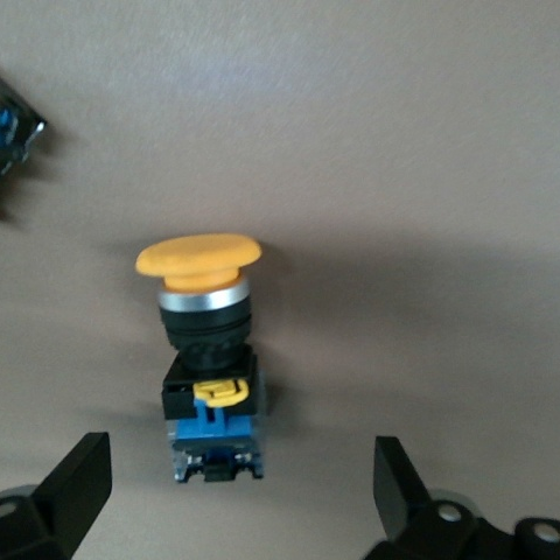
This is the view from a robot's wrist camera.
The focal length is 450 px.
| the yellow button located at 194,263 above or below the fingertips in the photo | above |
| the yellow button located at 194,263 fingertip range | 72mm |
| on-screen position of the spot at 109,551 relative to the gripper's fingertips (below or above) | below |
